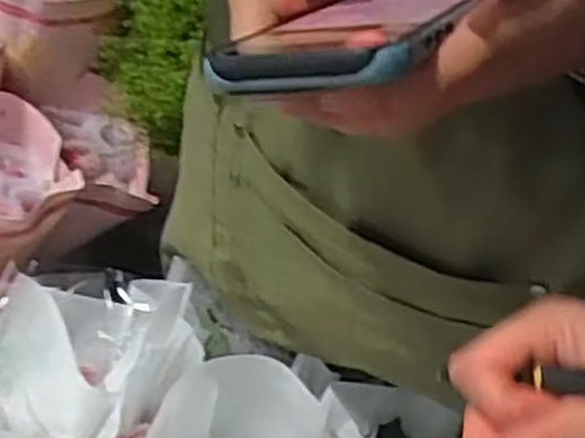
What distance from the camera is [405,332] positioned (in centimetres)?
54.6

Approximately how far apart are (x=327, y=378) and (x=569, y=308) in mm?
455

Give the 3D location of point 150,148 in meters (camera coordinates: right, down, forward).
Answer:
(-0.160, -0.079, 1.013)

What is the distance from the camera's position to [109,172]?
1059 millimetres

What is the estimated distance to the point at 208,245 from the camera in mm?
682

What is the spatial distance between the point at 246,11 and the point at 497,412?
201 millimetres

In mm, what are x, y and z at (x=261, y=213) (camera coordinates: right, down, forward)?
(-19, -2, 580)

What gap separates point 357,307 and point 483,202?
0.448ft

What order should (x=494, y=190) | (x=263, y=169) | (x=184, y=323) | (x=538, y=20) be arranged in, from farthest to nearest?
1. (x=184, y=323)
2. (x=263, y=169)
3. (x=494, y=190)
4. (x=538, y=20)

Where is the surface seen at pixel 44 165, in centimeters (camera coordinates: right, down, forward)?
(-27.8, -5.7, 101.2)

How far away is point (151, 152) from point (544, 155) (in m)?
0.66

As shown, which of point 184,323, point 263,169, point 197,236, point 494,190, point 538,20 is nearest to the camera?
point 538,20

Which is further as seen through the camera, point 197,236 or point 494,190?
point 197,236

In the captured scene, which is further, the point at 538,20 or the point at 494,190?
the point at 494,190

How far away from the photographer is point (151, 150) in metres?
1.02

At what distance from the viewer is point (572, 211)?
44.2cm

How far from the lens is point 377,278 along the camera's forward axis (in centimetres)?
51.8

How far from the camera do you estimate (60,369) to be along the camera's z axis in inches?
27.51

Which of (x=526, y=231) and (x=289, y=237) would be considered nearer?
(x=526, y=231)

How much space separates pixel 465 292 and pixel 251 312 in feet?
0.83

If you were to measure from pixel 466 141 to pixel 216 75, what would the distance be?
0.17 m

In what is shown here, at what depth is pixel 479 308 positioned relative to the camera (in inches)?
19.48

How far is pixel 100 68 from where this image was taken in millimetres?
1046
